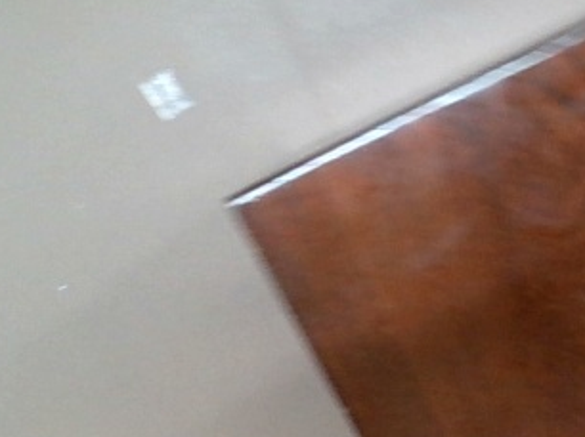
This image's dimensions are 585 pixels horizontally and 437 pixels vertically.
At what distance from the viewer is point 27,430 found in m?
0.61

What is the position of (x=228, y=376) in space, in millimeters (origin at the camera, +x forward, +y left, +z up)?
(582, 49, -124)

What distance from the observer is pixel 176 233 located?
1.858 feet

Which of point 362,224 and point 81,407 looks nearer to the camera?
point 362,224

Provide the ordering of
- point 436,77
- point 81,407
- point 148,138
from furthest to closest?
point 81,407, point 148,138, point 436,77

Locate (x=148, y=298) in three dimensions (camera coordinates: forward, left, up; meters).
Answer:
(0.579, 0.107, -0.062)

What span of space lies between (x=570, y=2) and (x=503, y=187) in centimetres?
24.1

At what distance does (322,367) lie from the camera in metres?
0.35

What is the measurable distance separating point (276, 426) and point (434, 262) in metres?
0.30

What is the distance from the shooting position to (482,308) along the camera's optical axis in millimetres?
332

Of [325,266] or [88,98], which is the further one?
[88,98]

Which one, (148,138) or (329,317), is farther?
(148,138)

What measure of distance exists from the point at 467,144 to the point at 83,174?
1.093 feet

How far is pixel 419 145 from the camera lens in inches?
12.73

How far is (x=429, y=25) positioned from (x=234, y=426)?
33.8cm

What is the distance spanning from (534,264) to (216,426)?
34.7cm

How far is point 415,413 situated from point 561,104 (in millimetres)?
158

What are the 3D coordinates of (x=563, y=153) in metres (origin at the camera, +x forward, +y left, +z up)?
(0.315, -0.118, 0.029)

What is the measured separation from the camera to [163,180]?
1.837 ft

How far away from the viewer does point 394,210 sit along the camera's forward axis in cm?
33.0

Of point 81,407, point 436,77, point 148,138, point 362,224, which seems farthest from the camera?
point 81,407

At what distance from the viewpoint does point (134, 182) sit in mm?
563

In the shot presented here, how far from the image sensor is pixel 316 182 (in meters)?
0.33
